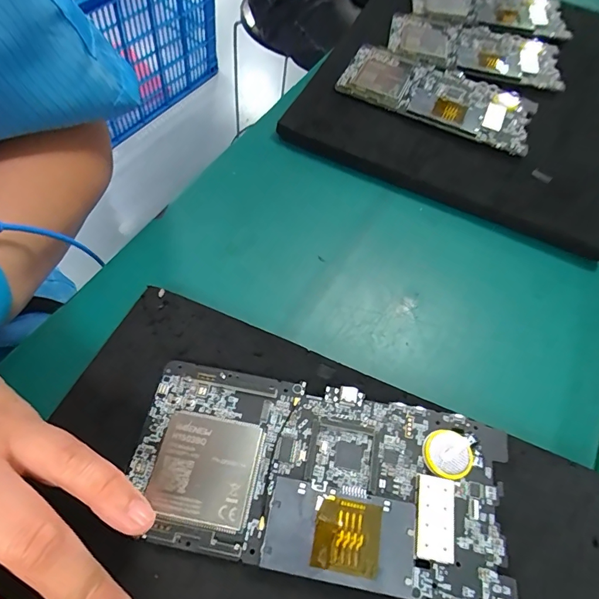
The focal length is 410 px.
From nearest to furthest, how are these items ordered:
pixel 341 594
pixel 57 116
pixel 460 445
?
1. pixel 341 594
2. pixel 460 445
3. pixel 57 116

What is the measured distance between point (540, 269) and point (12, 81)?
325mm

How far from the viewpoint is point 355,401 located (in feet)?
0.620

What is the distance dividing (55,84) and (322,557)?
259 mm

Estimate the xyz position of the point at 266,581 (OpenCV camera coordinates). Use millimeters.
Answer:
(-12, 107, 158)

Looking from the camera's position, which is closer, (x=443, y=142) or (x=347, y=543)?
(x=347, y=543)

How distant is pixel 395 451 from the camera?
17.9 centimetres

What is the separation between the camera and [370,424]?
0.185 metres

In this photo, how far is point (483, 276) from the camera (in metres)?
0.295

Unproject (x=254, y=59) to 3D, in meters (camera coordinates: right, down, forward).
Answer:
(-0.131, -0.691, 1.192)

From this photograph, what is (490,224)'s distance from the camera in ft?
0.960

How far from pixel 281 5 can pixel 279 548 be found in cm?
80.2

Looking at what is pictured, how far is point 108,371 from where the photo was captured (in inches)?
7.66

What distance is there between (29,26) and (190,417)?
20.0cm

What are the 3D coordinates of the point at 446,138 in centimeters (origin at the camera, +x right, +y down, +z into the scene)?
(11.1, -12.1, 31.1)

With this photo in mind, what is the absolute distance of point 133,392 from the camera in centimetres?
19.1

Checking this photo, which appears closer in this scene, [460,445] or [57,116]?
[460,445]

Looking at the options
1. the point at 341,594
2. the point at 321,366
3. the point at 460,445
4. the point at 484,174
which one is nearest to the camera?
the point at 341,594

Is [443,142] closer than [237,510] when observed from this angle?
No

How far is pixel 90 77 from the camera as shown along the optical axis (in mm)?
234

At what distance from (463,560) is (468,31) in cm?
38.0

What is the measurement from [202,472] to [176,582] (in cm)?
3.9

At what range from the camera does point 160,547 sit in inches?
6.41
